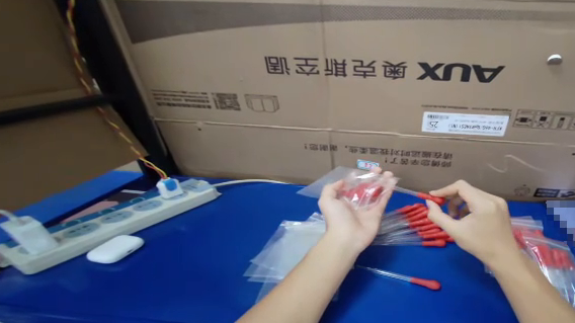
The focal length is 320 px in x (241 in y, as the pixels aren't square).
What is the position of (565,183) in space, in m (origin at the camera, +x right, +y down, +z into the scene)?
(0.537, 0.054, 0.503)

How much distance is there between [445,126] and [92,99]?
2.030 ft

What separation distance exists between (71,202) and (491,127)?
75.9 cm

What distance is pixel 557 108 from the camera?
1.416 feet

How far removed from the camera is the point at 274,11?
1.748ft

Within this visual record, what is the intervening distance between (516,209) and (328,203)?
45.8cm

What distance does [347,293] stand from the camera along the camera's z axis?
17.05 inches

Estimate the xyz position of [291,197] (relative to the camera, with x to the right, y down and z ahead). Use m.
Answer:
(0.015, 0.106, 0.738)

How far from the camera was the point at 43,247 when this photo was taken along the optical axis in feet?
1.791

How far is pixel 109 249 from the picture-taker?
1.807 ft

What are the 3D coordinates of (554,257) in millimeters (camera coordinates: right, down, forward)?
(373, 181, 363)

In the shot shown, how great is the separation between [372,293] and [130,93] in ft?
2.087

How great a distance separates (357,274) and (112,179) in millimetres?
556

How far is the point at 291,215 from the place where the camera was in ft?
2.344

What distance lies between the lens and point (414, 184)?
2.046 ft

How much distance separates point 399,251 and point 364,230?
11.6cm

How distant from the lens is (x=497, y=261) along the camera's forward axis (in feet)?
0.982

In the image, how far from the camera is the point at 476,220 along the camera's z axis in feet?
1.023
